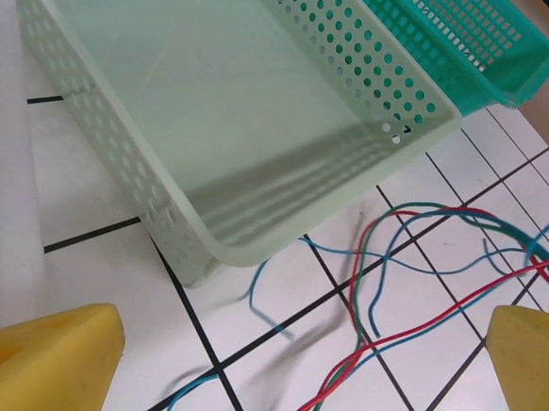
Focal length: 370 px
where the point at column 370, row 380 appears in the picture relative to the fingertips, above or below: Below.
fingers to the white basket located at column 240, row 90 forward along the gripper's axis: 0.257 m.
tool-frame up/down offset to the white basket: Up: 0.003 m.
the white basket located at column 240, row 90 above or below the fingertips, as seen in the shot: Above.
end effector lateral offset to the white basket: Left: 0.055 m.
